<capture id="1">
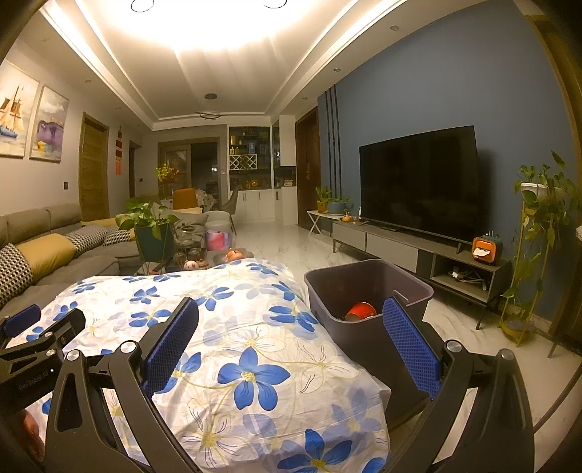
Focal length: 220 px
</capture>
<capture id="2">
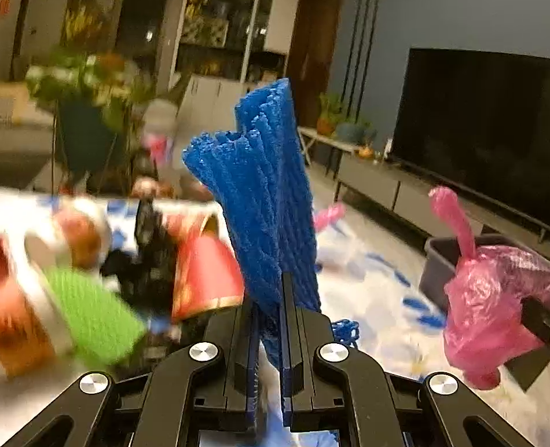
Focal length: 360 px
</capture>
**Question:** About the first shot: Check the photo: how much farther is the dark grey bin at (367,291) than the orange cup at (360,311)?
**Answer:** 0.10 m

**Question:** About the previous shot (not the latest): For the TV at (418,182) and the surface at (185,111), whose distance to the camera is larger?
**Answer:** The surface at (185,111)

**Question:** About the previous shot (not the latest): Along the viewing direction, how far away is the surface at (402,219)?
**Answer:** 1.90 m

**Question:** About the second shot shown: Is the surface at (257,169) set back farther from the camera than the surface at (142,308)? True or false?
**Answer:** False

